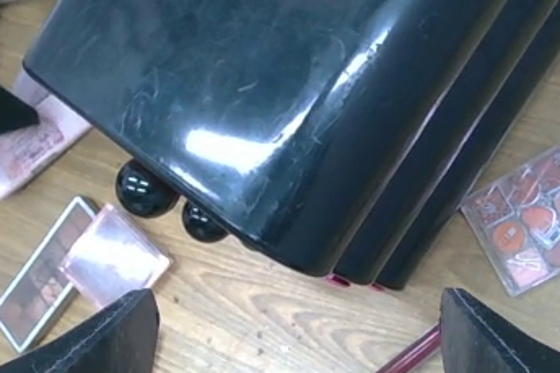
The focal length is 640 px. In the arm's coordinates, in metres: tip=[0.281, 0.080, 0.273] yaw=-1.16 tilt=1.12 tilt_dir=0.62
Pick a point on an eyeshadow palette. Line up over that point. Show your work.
Eyeshadow palette: at (539, 222)
Spot straight below the gripper: (478, 331)
Gap right in the picture ≈ 0.040 m
Gap up in the picture ≈ 0.062 m
Picture right, in the arm's axes = (cos(yaw), sin(yaw)) = (cos(-1.16), sin(-1.16)) = (0.399, -0.917)
Picture up, in the arm's axes = (-sin(yaw), cos(yaw)) = (0.917, 0.399)
Move = gap right * picture right + gap up * picture up = 0.040 * (0.399, -0.917) + 0.062 * (0.917, 0.399) = (0.073, -0.012) m
New position = tip + move = (0.281, 0.080) + (0.073, -0.012) = (0.354, 0.068) m
Distance to move = sqrt(0.073^2 + (-0.012)^2) = 0.074 m
Lined up already (within 0.02 m)? 0.074 >= 0.02, so no
